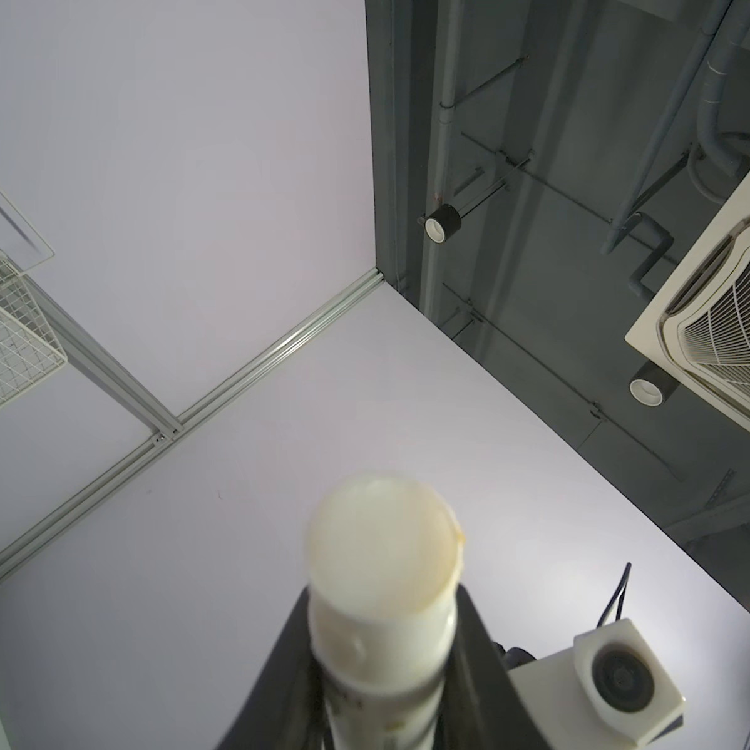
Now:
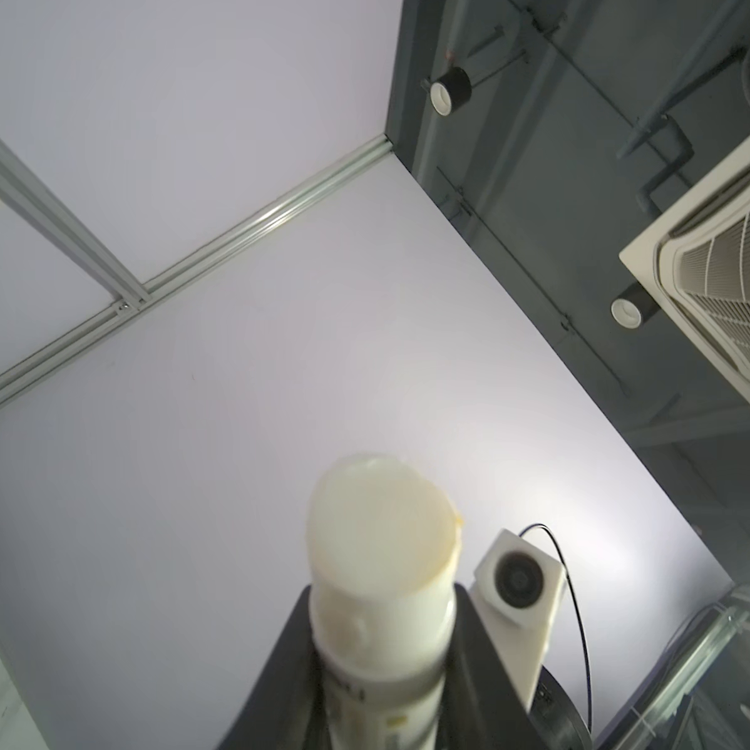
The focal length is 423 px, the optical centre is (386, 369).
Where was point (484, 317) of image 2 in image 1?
[482, 409]
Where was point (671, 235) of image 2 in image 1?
[668, 312]
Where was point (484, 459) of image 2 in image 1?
[500, 548]
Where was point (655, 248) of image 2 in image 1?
[657, 327]
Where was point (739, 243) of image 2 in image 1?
[734, 311]
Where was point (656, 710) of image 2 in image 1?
out of view
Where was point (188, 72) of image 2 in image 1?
[210, 249]
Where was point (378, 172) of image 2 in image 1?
[376, 298]
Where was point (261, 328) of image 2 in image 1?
[279, 444]
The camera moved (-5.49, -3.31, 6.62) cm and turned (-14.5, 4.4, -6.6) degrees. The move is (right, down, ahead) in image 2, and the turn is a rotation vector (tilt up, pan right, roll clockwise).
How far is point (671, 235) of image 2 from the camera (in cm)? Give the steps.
Match in image 1: (668, 312)
Lens distortion: small, but non-square pixels can throw off triangulation
Estimated depth ≈ 175.2 cm
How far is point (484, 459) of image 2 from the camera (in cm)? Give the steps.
Match in image 1: (500, 548)
Lens distortion: small, but non-square pixels can throw off triangulation
Estimated depth ≈ 75.8 cm
